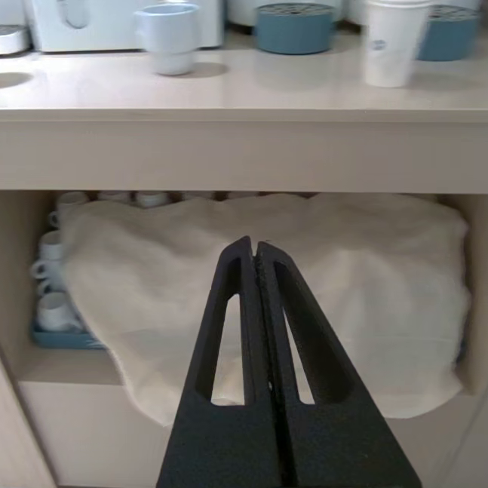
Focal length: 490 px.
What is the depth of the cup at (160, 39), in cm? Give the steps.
Physical span ≈ 7.6 cm
Endpoints: (140, 40), (199, 38)
Span in the image = √((199 - 140)² + (40 - 38)²) = 59 px
Distance from the camera = focal length · physical span / span in the image = 490 · 7.6 / 59 = 63.1 cm
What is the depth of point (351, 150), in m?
0.56
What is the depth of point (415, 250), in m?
0.82
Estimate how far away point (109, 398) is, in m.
0.89
